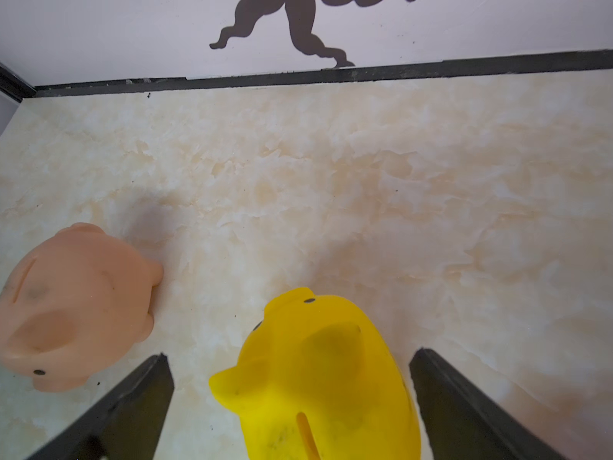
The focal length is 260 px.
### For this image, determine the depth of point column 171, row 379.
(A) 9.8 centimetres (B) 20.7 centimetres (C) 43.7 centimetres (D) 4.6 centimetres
A

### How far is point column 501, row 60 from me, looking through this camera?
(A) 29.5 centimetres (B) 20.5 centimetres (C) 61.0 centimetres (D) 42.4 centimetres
A

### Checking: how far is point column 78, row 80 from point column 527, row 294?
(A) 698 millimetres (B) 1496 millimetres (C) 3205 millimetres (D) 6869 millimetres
A

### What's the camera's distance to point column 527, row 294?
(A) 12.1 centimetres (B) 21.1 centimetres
B

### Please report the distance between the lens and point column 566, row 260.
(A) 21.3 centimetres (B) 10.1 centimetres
A

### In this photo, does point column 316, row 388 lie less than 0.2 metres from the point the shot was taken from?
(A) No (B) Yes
B

